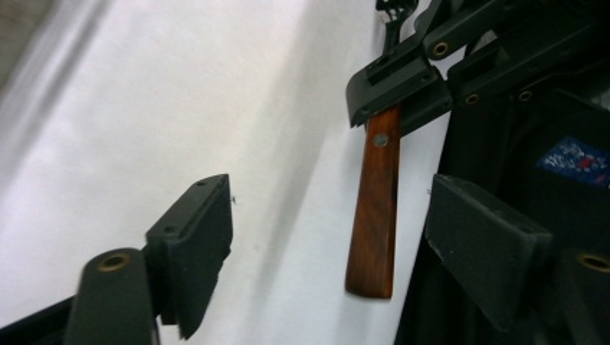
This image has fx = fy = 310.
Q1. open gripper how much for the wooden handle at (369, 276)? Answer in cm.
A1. 1.4

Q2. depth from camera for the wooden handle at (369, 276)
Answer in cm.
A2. 10.7

